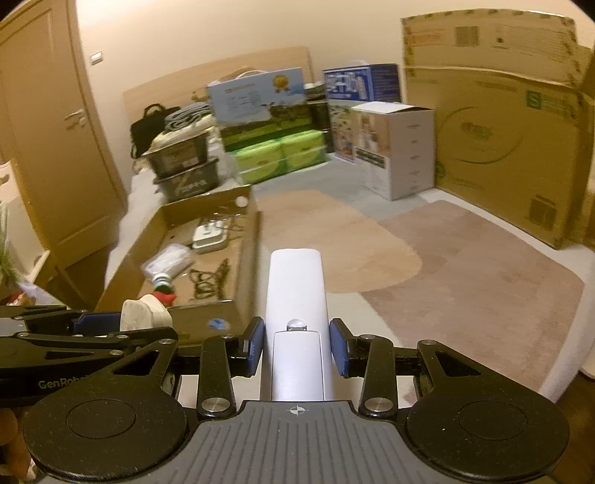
Are the camera and the long white remote at 296,293 less than 11 cm apart? Return a boolean. -> False
From the plug at 143,315, how far is the long white remote at 296,293? A rough figure will do. Use a full sentence. -> The 3D distance between the plug at 143,315 and the long white remote at 296,293 comes to 11 cm.
Distance, the spot at 386,207 to the spot at 405,221? A rough figure will do. Use a full sentence. -> Between the spot at 386,207 and the spot at 405,221, the distance is 6 cm.
